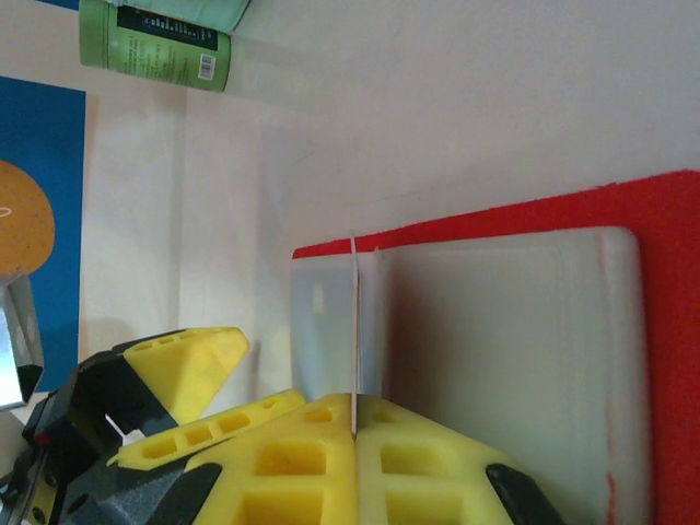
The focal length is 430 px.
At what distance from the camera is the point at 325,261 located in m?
0.165

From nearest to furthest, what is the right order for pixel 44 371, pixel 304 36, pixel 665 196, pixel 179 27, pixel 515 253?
pixel 665 196 → pixel 515 253 → pixel 304 36 → pixel 179 27 → pixel 44 371

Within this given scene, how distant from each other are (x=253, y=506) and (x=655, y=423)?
60mm

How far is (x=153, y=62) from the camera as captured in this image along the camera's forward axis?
33.0 centimetres

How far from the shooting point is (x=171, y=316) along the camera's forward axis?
0.642 metres

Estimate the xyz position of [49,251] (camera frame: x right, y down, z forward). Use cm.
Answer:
(-39.8, -1.5, 56.7)

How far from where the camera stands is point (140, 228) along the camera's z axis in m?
0.620

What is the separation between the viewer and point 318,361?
0.537ft

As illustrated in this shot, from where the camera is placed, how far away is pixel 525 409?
82 millimetres

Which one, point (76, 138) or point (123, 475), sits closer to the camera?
point (123, 475)

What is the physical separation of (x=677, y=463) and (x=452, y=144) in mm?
78

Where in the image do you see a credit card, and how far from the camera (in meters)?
[356,318], 0.134 meters

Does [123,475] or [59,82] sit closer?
[123,475]

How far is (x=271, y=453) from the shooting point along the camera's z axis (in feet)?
0.236

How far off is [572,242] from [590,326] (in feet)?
0.048

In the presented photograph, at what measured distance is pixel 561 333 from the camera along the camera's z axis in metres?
0.075

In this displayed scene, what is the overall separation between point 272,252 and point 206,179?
23.9 centimetres

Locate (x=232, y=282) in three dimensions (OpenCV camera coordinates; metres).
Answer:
(-0.087, 0.015, 0.323)
